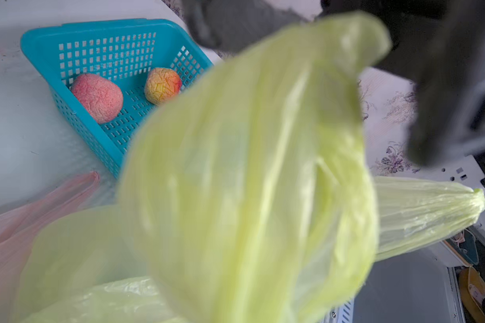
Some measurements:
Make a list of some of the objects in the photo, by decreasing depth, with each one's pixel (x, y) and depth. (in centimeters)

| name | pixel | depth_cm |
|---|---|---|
| blue plastic basket | [124, 52] | 45.7 |
| red peach | [103, 99] | 39.3 |

